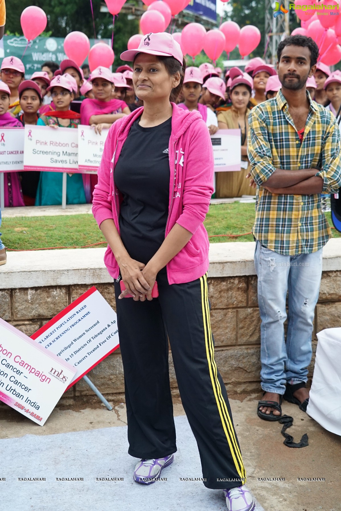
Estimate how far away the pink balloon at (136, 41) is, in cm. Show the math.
Endpoints: (137, 33), (130, 49)
Real size: about 33.3 cm
Size in pixels = sqrt((137 - 130)^2 + (49 - 33)^2) = 17 px
Focal length: about 540 px
Distance from the camera = focal length * real size / size in pixels = 540 * 33.3 / 17 = 1057.8 cm
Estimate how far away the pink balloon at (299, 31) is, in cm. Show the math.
Endpoints: (291, 33), (306, 33)
Real size: about 32.2 cm
Size in pixels = 306 - 291 = 15 px
Distance from the camera = focal length * real size / size in pixels = 540 * 32.2 / 15 = 1159.2 cm
